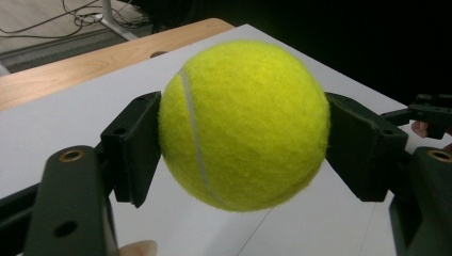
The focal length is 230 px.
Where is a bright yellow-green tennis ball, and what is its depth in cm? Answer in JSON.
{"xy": [243, 115], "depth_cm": 6.1}
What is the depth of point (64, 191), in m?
0.058
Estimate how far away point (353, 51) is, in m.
0.830
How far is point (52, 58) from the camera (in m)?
1.440
